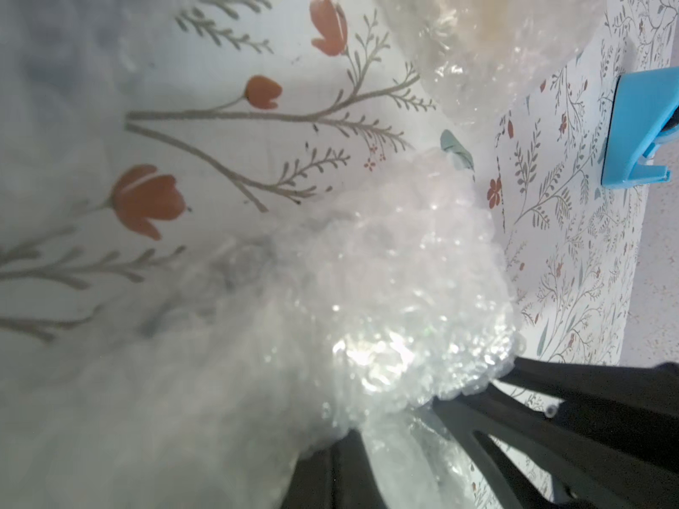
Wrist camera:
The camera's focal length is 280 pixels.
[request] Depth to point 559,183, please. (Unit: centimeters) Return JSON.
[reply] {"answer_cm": 24.1}
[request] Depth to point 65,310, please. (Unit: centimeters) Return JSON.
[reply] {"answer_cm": 6.2}
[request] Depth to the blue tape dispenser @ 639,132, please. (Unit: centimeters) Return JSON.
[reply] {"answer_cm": 28.1}
